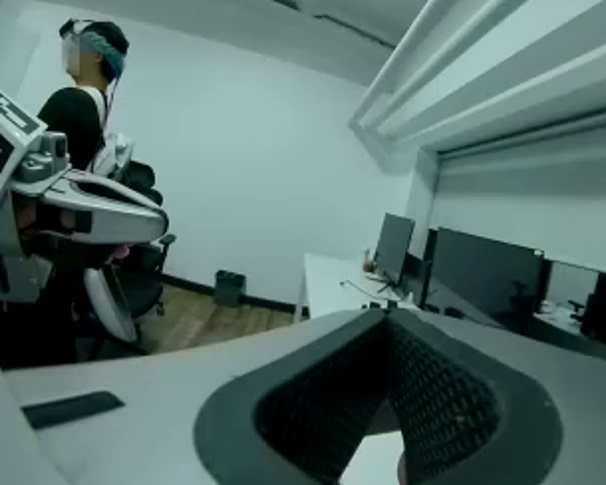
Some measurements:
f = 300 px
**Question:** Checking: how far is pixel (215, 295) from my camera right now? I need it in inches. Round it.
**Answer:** 123 inches.

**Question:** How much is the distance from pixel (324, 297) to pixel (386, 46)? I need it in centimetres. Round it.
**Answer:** 300 centimetres.

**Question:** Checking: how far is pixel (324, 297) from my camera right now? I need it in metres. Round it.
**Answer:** 1.59 metres.

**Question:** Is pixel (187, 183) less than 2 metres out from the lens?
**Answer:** No.

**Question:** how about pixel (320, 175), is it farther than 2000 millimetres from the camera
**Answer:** Yes.

